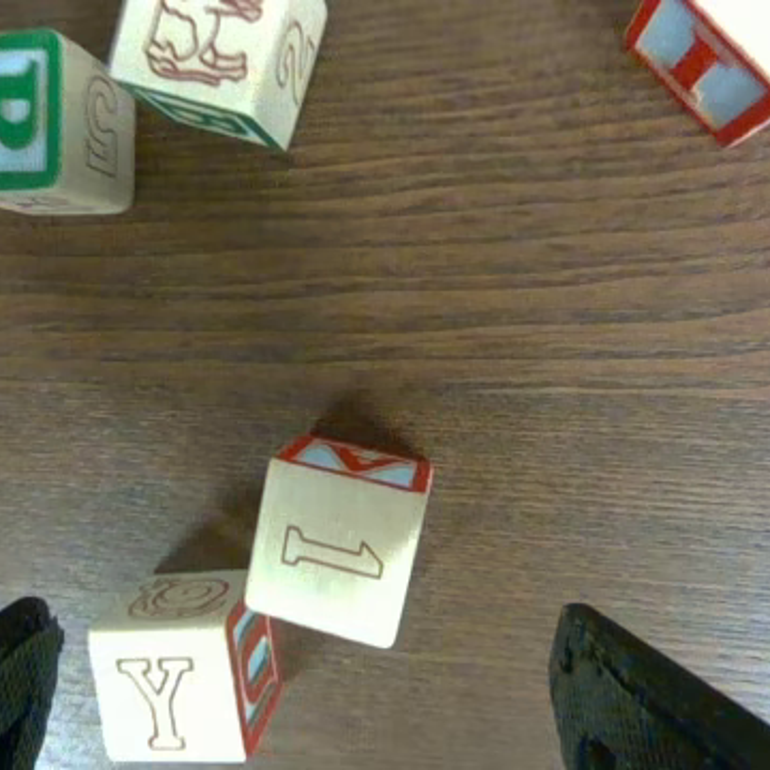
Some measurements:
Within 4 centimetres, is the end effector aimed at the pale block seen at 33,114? No
